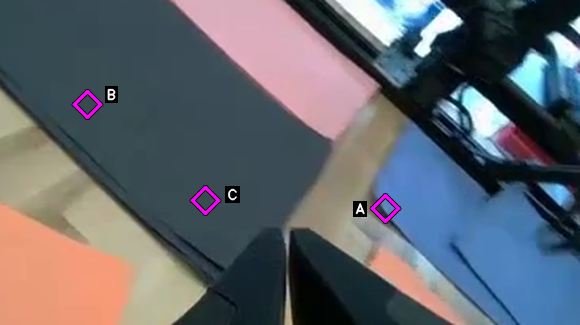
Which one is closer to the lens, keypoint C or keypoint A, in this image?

keypoint C

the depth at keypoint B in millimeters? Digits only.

368

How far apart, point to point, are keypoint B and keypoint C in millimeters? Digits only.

114

